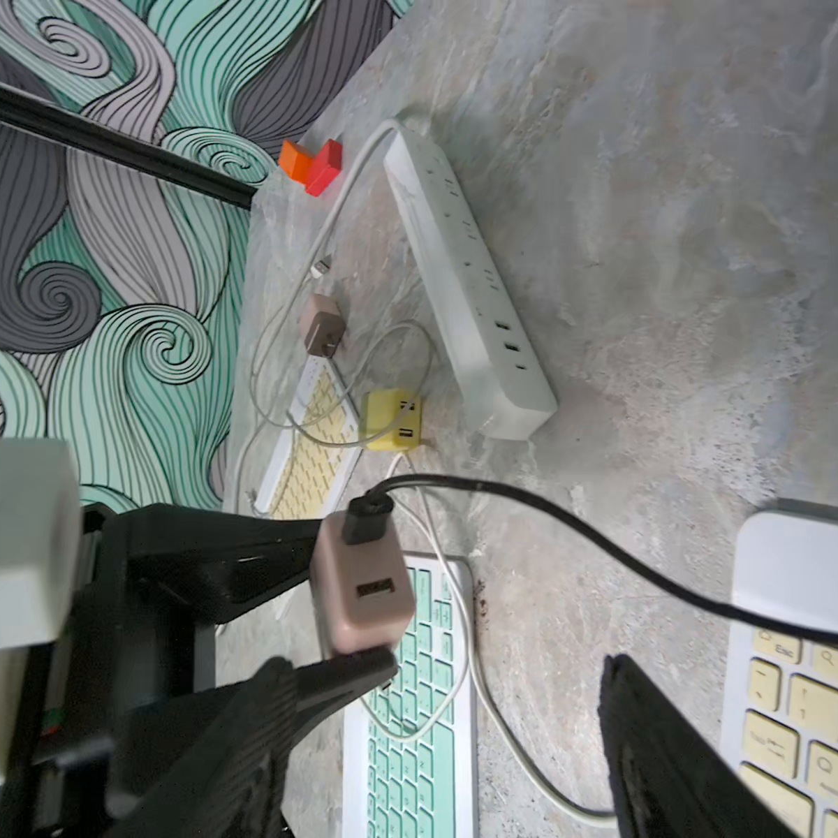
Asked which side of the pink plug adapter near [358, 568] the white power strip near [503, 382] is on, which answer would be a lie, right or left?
left
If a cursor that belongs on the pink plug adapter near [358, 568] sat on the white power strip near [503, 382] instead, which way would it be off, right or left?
right
